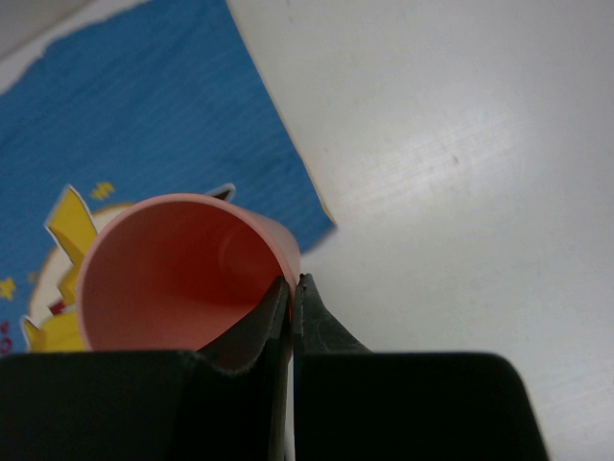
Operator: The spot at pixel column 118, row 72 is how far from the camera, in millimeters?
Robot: I'd estimate 433 millimeters.
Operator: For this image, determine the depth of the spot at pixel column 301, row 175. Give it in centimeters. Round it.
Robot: 37 centimeters or so.
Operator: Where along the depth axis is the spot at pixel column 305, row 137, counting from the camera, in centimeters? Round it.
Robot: Looks like 38 centimeters.
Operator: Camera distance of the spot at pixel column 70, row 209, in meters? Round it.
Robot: Around 0.45 meters.
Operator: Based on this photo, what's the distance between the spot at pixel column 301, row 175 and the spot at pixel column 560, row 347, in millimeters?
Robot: Around 266 millimeters.
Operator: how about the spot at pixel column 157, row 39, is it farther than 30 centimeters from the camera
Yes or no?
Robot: yes
